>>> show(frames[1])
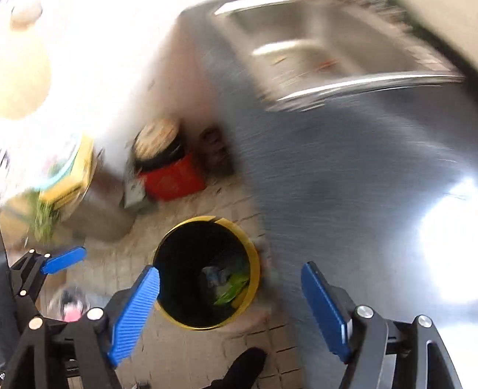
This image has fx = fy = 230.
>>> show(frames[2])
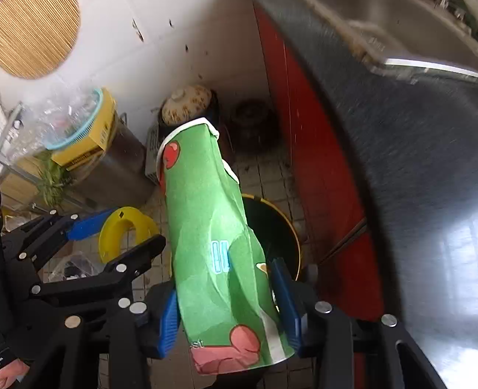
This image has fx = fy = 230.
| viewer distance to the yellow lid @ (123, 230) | 19.1 centimetres |
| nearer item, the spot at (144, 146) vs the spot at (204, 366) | the spot at (204, 366) |
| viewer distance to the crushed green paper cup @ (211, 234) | 9.7 centimetres |
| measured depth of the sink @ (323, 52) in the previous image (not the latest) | 55.1 centimetres |
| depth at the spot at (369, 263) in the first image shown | 15.8 centimetres |
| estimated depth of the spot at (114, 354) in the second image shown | 4.7 centimetres |
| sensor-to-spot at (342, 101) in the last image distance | 15.2 centimetres |
